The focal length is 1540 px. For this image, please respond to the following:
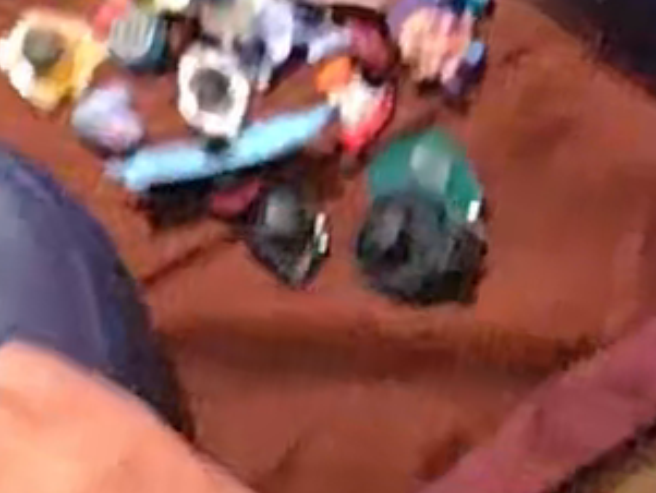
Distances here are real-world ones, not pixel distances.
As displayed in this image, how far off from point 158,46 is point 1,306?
0.356ft

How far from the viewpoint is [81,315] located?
382mm

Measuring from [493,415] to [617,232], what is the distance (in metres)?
0.066

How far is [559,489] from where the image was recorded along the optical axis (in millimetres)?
411

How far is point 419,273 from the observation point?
17.08 inches

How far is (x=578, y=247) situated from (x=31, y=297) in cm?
15.7

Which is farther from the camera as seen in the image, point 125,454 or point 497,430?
point 497,430

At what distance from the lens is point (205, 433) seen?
416 millimetres

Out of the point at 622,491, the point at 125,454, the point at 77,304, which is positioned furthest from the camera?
the point at 622,491

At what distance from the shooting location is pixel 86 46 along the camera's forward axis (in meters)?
0.455

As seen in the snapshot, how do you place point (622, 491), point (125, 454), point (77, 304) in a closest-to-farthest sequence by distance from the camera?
point (125, 454), point (77, 304), point (622, 491)

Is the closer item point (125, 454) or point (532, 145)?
point (125, 454)

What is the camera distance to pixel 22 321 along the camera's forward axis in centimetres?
37.7

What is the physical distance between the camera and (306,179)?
0.441 metres

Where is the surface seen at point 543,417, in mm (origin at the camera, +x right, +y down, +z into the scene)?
(58, 46, 415)

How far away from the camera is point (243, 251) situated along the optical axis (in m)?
0.432

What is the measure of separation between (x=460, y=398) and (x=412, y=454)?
2.1 centimetres

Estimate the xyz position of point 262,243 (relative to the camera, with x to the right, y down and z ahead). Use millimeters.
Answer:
(-18, -1, 434)

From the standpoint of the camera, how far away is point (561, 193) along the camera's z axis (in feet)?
1.469

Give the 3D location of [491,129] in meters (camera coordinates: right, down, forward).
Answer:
(0.048, -0.034, 0.454)

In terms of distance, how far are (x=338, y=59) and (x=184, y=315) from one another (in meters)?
0.091

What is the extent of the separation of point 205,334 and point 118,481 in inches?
3.98

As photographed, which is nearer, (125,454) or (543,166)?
(125,454)
